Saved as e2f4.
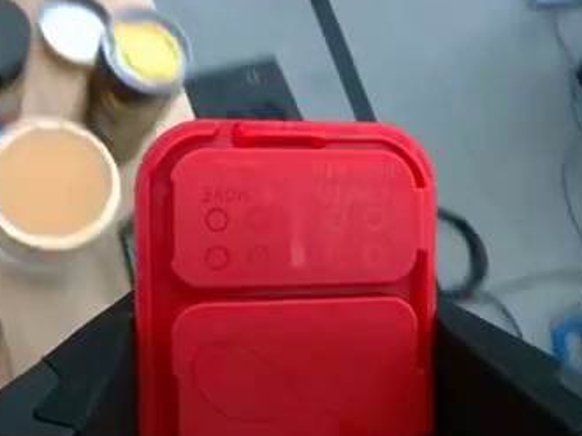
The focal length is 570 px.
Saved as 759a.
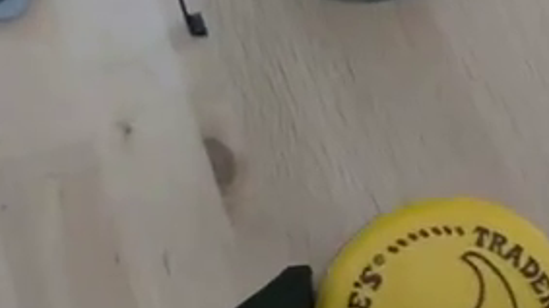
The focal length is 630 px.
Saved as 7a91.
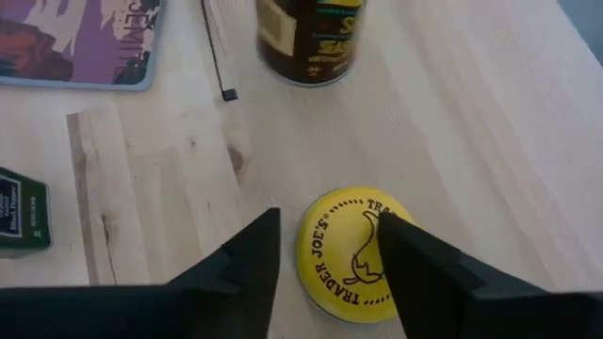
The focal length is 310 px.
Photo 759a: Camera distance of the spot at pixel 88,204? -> About 27.5 cm.
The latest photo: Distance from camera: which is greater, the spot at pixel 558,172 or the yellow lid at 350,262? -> The spot at pixel 558,172.
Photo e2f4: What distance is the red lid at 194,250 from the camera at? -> About 8.3 cm.
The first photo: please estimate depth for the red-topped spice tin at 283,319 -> About 8.5 cm.
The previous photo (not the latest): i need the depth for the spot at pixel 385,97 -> About 28.3 cm.
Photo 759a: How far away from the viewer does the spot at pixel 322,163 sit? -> About 27.4 cm.
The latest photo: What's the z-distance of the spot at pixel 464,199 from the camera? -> About 29.0 cm.
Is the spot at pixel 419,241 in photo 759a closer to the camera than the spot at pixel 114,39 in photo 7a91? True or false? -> True.
